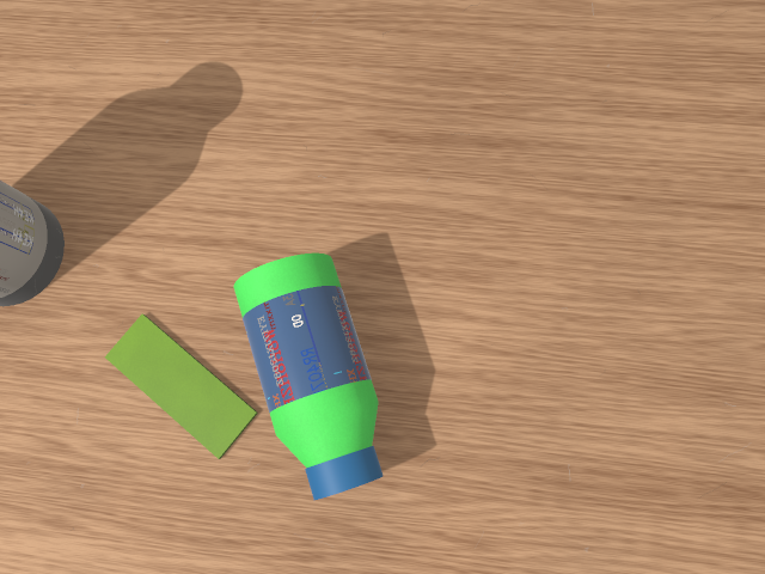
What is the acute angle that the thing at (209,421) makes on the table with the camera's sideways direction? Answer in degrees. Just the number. 39
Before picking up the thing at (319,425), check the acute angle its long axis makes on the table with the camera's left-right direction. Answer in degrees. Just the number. 72
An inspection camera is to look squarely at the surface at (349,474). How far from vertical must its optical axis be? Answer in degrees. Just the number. 16
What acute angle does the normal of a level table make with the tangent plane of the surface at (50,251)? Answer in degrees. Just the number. 0
